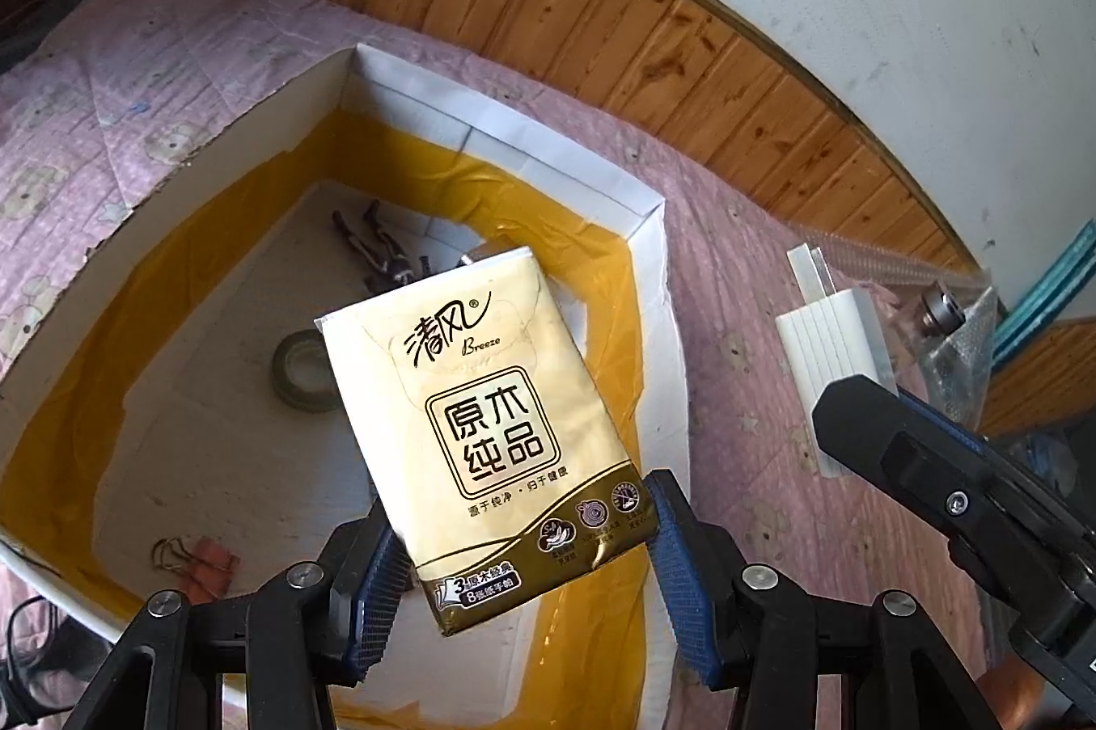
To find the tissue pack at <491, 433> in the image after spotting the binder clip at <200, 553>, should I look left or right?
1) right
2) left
1) right
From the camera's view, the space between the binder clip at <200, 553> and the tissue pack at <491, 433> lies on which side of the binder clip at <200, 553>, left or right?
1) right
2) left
1) right
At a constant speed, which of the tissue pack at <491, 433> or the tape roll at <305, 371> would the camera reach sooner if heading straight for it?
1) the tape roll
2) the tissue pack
2) the tissue pack
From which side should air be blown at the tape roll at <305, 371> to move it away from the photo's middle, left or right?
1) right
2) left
1) right
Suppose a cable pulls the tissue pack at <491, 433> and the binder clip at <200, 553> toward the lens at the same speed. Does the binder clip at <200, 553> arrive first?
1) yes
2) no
2) no
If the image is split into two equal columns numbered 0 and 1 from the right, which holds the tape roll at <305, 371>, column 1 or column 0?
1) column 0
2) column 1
2) column 1
